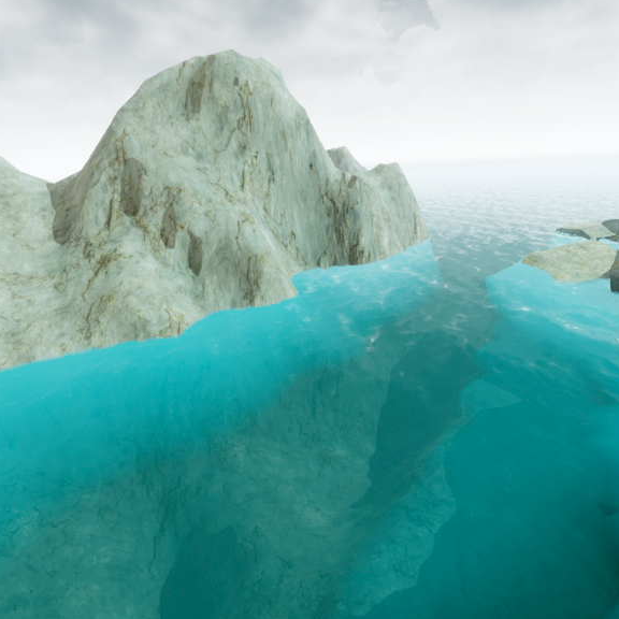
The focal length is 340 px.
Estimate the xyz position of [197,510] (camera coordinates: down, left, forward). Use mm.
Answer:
(8315, 4639, 14061)

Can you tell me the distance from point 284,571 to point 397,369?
1622cm

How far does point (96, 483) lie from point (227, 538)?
5576mm

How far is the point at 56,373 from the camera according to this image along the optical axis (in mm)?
14047

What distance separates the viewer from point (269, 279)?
61.8ft

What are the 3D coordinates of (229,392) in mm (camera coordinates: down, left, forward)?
(3929, 3783, 16152)

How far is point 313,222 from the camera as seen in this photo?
24328 mm

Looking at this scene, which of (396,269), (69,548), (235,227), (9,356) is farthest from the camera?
(396,269)

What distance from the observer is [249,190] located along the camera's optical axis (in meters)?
21.6

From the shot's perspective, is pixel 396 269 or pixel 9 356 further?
pixel 396 269

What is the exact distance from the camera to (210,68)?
21.3 m

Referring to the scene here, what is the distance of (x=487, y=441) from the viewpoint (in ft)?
46.6

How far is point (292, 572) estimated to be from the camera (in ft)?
36.8

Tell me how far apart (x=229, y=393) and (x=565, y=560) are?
1318cm

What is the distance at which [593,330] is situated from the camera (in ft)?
57.4

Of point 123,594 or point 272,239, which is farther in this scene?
point 272,239

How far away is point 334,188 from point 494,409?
17101mm

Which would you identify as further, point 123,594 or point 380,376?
point 380,376

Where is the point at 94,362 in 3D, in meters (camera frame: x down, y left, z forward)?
(2.30, 9.33, 14.75)

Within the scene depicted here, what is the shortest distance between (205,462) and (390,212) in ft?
72.7

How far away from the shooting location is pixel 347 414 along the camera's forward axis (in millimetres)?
20989

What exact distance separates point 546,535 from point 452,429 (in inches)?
200

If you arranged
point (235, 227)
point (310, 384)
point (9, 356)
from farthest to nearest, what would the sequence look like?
1. point (310, 384)
2. point (235, 227)
3. point (9, 356)
